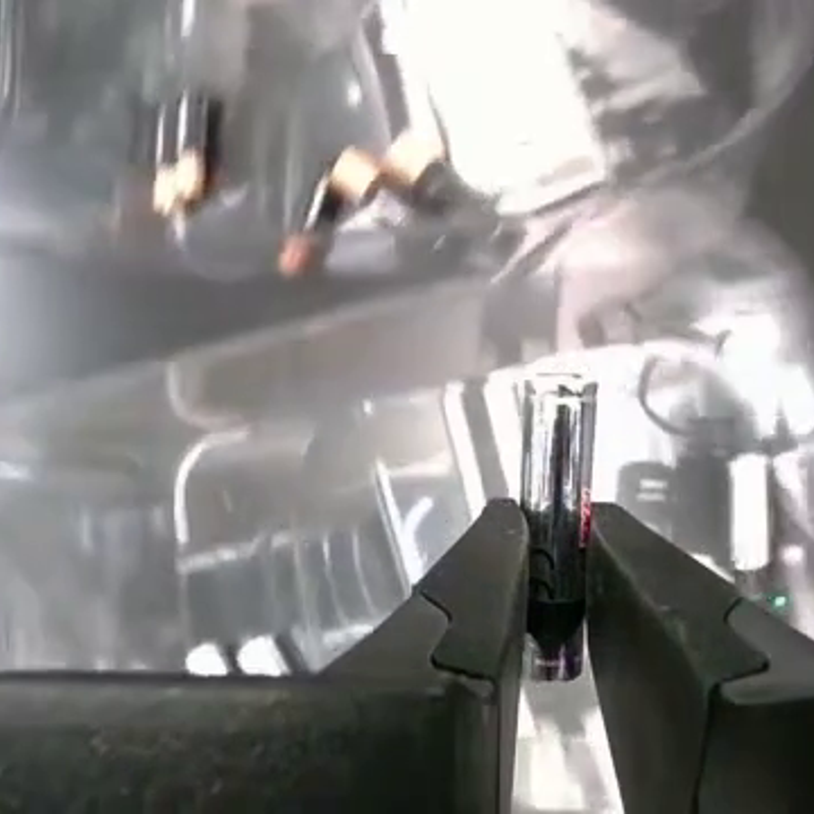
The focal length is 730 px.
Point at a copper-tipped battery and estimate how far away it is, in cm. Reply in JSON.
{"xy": [559, 394], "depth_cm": 9.7}
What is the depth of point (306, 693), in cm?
3.6
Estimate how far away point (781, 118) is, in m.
0.232
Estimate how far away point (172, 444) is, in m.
0.302
